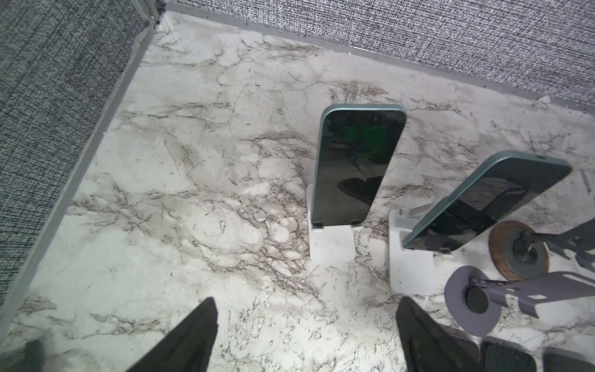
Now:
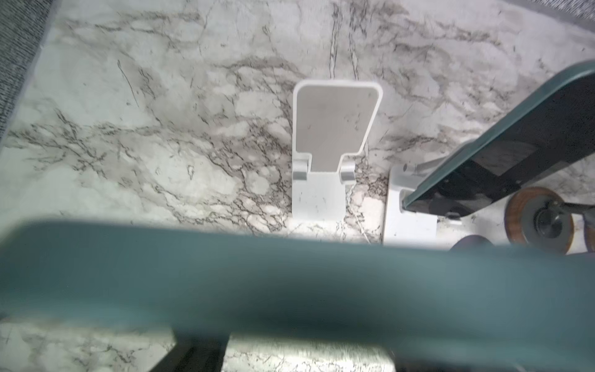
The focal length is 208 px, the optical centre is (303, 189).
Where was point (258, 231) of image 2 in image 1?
[281, 275]
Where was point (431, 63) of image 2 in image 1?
[410, 128]
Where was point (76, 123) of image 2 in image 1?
[128, 192]
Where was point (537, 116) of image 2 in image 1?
[484, 181]
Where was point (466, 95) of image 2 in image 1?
[441, 151]
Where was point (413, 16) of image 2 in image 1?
[391, 95]
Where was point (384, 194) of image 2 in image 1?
[386, 235]
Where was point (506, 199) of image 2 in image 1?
[487, 232]
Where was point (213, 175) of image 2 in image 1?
[241, 228]
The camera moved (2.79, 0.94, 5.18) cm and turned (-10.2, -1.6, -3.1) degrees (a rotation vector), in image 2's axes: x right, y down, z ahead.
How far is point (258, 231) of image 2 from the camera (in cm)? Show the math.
Match in image 1: (281, 275)
Lens distortion: small
With the camera's turn undone = (281, 275) rotated by (10.2, 1.6, 3.1) degrees = (285, 233)
Shift in x = 285 − 258 = 27 px
Pixels from centre = 285 − 303 = -18 px
Depth = (focal length × move right − pixels from centre × move ahead) / shift = (208 × 2.79 − (-18) × 5.18) / 27 = (580.32 − (-93.24)) / 27 = 673.56 / 27 = 24.9 cm
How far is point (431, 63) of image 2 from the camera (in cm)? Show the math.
Match in image 1: (410, 128)
Lens distortion: small, but non-square pixels can throw off triangulation
Estimated depth ≈ 28.5 cm
